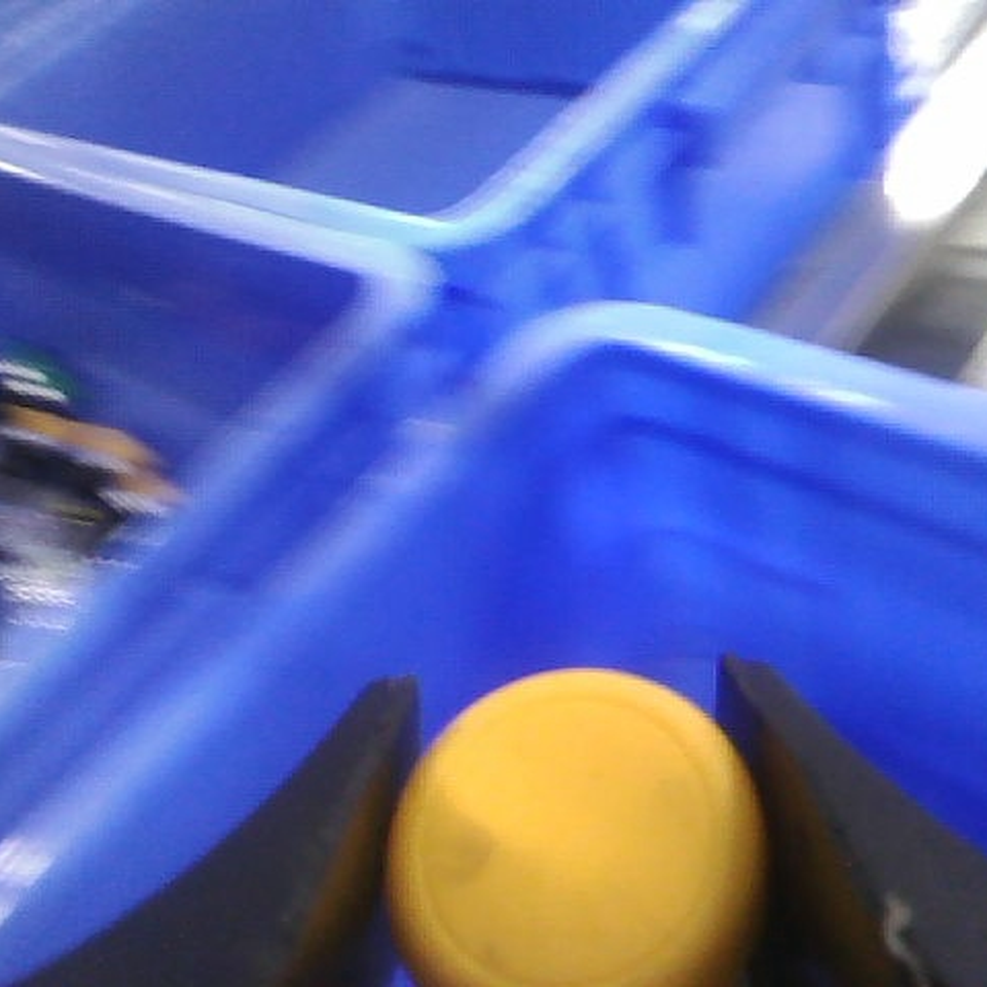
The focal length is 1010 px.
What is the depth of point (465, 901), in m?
0.085
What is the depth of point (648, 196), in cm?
37.6
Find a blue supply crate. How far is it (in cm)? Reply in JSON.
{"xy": [570, 149], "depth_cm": 33.5}
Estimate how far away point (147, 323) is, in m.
0.441
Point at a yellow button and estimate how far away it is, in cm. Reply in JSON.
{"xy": [580, 844], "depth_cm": 8.7}
